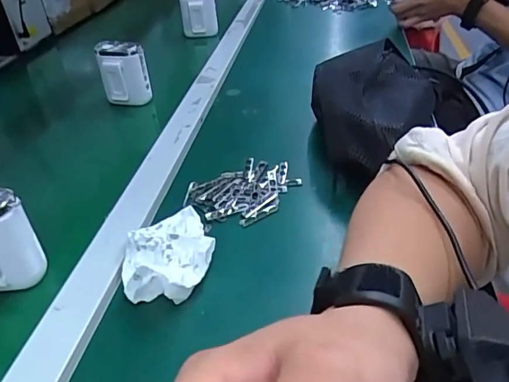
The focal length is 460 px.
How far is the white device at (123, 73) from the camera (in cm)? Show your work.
Edge pixels: (117, 40), (131, 106)
Actual size ≈ 9.6 cm
Size in the image = √((131 - 117)² + (106 - 40)²) = 67 px
Depth = focal length · actual size / size in the image = 460 · 9.6 / 67 = 65.9 cm
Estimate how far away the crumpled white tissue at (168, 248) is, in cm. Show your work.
Edge pixels: (180, 210), (179, 303)
Actual size ≈ 7.9 cm
Size in the image = √((180 - 179)² + (303 - 210)²) = 93 px
Depth = focal length · actual size / size in the image = 460 · 7.9 / 93 = 39.1 cm
